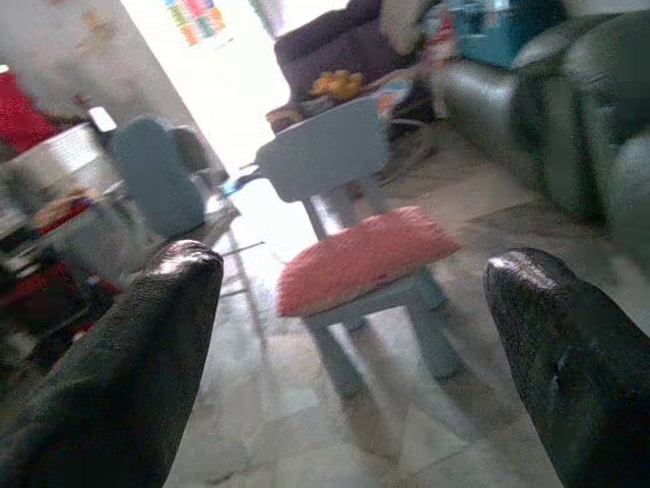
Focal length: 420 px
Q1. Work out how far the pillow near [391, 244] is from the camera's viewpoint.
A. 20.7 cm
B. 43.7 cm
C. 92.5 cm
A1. C

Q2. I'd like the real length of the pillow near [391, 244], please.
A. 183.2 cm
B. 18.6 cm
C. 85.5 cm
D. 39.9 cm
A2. D

